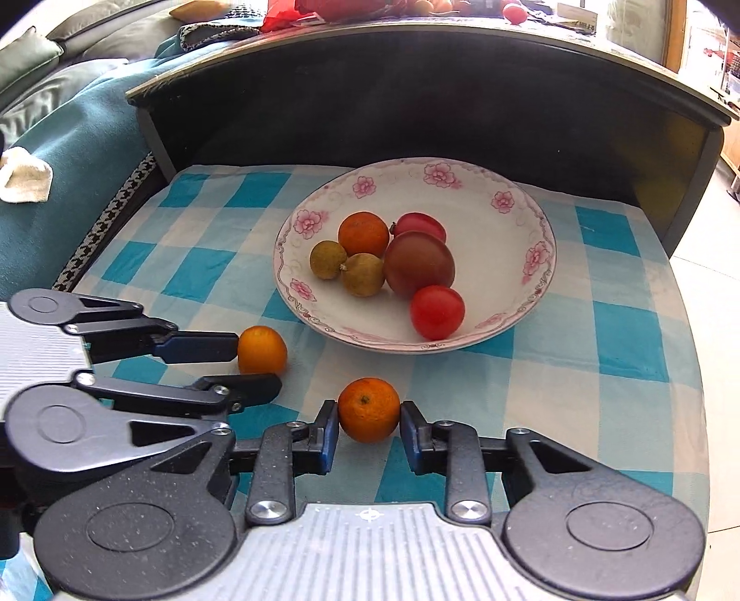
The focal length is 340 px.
Prompt: From where the camera is, is the spot at pixel column 194, row 427 the more distant one compared to the spot at pixel column 193, row 139? Return a boolean.
Response: false

Prompt: Depth reading at the spot at pixel column 272, row 75? Use centimetres.
Response: 24.3 centimetres

Prompt: how far the spot at pixel column 97, row 392 from the spot at pixel column 510, row 108
Use centimetres.
Response: 32.0 centimetres

Prompt: What is the true 3D distance from the spot at pixel column 266, row 132 to the spot at pixel column 228, row 166? Use centimetres.
Response: 7.7 centimetres

Prompt: Compute the depth difference, the spot at pixel column 228, row 166 minus the spot at pixel column 97, row 392. Use centimetres.
Response: 25.6 centimetres

Prompt: What distance separates the spot at pixel column 266, row 132 from the camera? Use centimetres.
Response: 30.6 centimetres

Prompt: How far back from the lens is the spot at pixel column 510, row 108? Use centimetres.
Response: 22.1 centimetres

Prompt: Tell me how far it is between the spot at pixel column 194, row 427 and the spot at pixel column 193, row 139. Use centimetres.
Response: 37.7 centimetres

